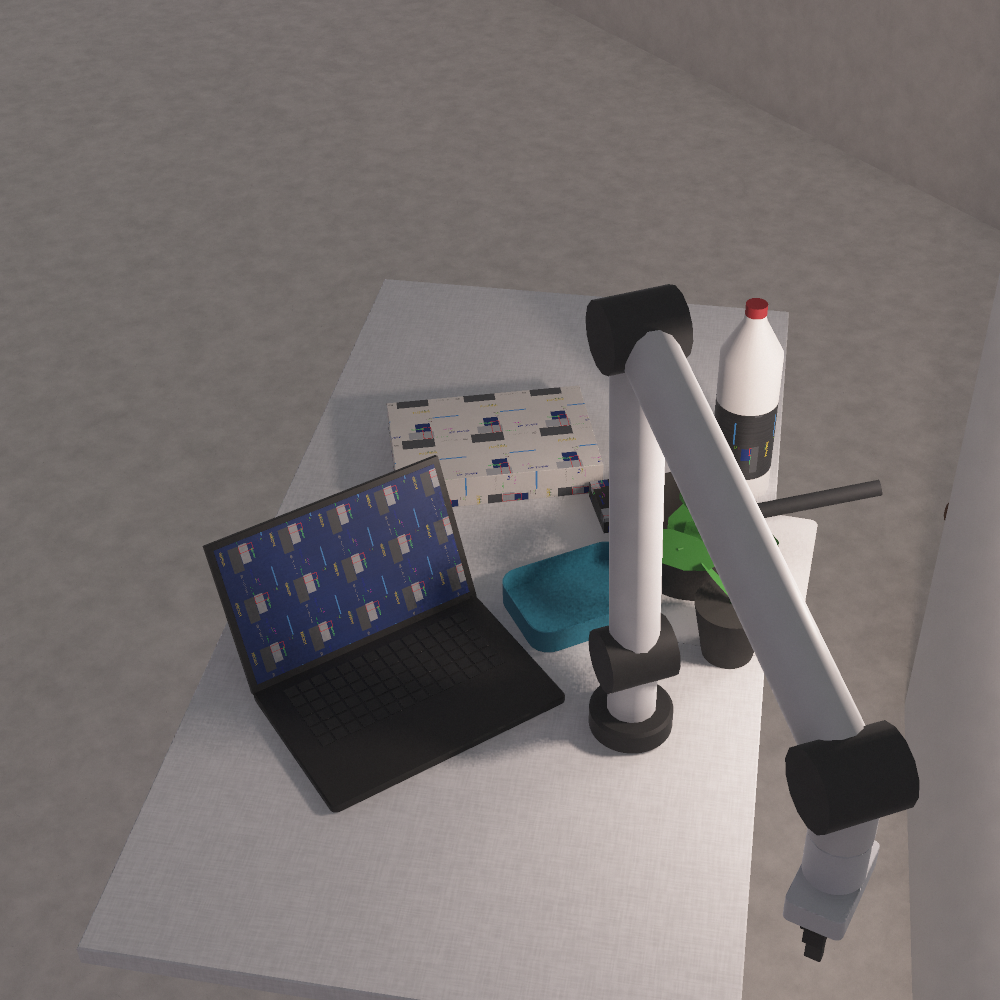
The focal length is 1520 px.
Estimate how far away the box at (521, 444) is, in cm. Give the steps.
True span ≈ 30.1 cm
Endpoints: (392, 457), (594, 438)
Apparent span = √((594 − 392)² + (457 − 438)²) = 203 px
Distance = focal length × true span ÷ apparent span = 1520 × 30.1 ÷ 203 = 225.4 cm
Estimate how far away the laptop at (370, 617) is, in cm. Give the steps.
True span ≈ 36.5 cm
Endpoints: (314, 502), (440, 761)
Apparent span = √((440 − 314)² + (761 − 502)²) = 288 px
Distance = focal length × true span ÷ apparent span = 1520 × 36.5 ÷ 288 = 192.6 cm
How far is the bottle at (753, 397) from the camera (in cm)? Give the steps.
True span ≈ 8.7 cm
Endpoints: (716, 393), (778, 400)
Apparent span = √((778 − 716)² + (400 − 393)²) = 62 px
Distance = focal length × true span ÷ apparent span = 1520 × 8.7 ÷ 62 = 213.3 cm
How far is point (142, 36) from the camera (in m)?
5.960
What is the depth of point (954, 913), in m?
2.306
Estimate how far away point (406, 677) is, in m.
1.939
